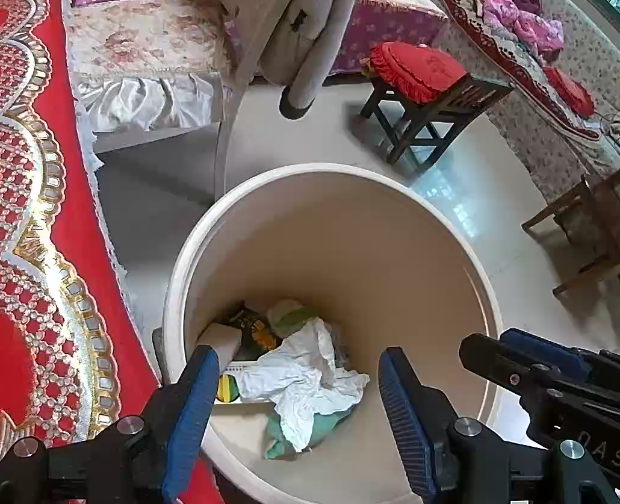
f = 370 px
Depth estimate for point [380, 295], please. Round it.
Estimated at 15 in.

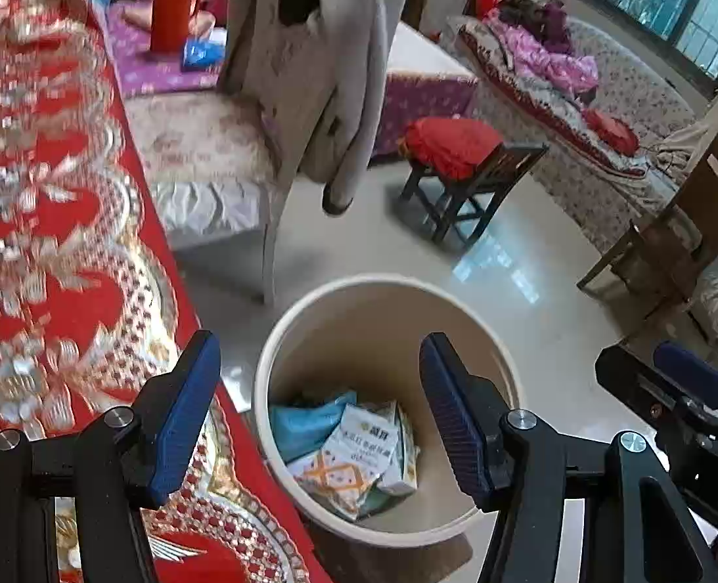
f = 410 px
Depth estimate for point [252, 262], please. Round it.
Estimated at 48 in.

